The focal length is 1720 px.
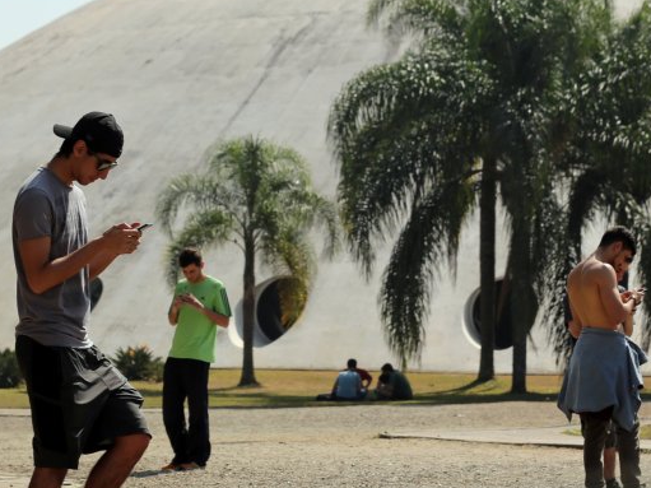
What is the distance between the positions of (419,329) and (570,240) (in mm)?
3114

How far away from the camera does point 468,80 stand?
95.7ft

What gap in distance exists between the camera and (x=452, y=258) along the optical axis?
29.8 metres

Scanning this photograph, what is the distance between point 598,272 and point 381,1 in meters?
21.1

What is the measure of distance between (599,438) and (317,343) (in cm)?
2875

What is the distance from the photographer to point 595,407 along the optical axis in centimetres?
1008

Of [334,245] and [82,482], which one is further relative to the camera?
[334,245]

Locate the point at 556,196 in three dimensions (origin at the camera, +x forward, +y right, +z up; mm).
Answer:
(29976, 4000, 818)

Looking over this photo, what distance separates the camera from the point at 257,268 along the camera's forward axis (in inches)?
1570

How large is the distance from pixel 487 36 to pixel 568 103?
6.32 ft

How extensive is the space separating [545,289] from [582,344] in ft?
64.4

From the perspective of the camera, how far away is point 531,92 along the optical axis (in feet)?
96.0

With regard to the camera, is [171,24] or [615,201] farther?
[171,24]

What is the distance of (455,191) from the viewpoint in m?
29.5

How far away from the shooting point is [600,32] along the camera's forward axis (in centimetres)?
3043

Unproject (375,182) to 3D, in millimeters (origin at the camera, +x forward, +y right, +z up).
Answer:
(28783, 829, 1021)

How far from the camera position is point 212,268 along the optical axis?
4180cm

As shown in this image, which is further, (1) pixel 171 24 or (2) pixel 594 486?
(1) pixel 171 24

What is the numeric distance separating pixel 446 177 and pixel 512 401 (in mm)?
4552

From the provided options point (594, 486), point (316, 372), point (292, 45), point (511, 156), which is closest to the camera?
point (594, 486)

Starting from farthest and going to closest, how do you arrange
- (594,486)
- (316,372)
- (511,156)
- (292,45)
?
(292,45) → (316,372) → (511,156) → (594,486)

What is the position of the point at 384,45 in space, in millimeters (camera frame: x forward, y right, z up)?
(47342, 1608, 5456)

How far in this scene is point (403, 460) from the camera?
1385 centimetres
